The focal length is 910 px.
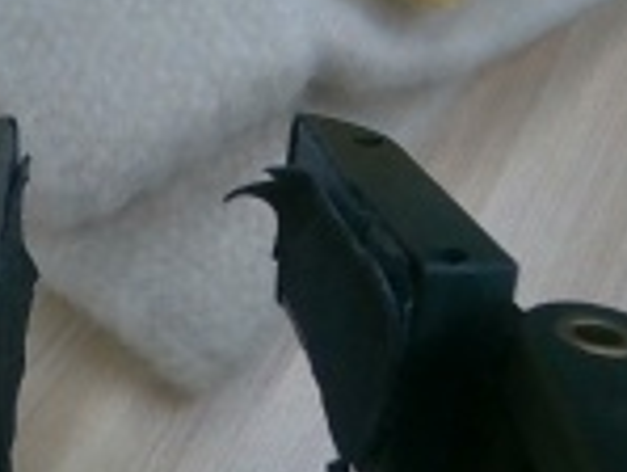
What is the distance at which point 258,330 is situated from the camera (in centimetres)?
16.1

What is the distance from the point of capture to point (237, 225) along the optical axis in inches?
6.35

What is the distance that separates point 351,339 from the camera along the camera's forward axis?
0.092 meters

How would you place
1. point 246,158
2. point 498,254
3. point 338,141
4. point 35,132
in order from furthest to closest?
point 246,158, point 35,132, point 338,141, point 498,254

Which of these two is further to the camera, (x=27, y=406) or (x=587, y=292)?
(x=587, y=292)

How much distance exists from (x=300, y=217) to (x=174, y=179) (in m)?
0.055

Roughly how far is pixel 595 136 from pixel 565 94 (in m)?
0.011

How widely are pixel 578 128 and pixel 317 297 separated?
124 millimetres

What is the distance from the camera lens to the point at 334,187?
9.7 cm

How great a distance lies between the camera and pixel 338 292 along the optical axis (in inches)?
3.74

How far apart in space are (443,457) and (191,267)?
0.076 metres

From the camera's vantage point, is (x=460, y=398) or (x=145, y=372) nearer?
(x=460, y=398)

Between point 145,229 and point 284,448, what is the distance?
0.045m

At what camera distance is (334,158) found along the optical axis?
0.328ft

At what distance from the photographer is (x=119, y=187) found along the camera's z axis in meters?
0.143

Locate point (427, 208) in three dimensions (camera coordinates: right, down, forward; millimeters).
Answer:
(10, -3, 91)

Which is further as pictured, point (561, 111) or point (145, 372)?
point (561, 111)

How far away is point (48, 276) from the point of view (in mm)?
148

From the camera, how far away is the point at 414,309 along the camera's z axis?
0.081 meters

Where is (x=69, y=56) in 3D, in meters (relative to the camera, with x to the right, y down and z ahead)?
(-0.039, -0.029, 0.142)

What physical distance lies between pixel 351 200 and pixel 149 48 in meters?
0.066

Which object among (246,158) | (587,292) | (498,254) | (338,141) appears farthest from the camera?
(587,292)

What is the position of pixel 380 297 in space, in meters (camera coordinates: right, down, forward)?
(0.005, 0.005, 0.085)
